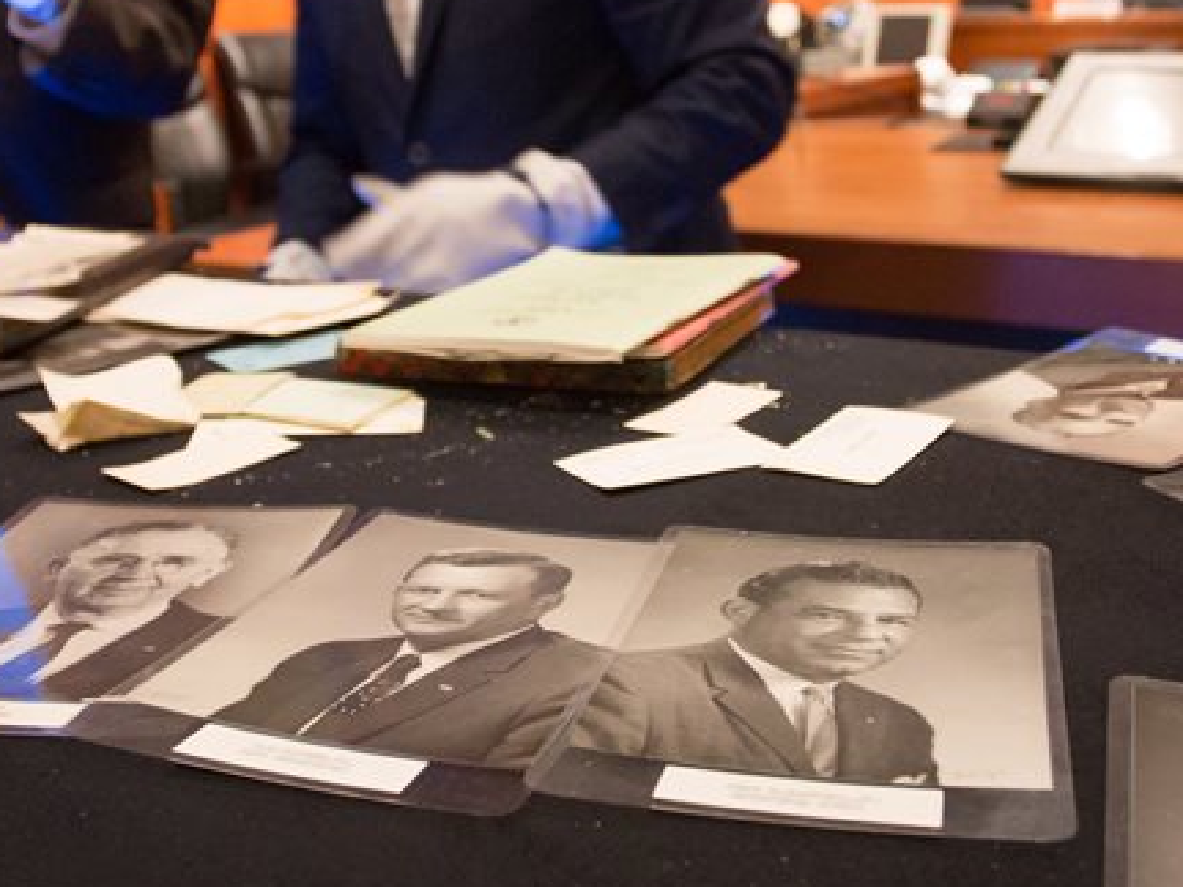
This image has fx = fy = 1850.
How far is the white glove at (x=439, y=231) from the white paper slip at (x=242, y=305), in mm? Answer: About 220 mm apart.
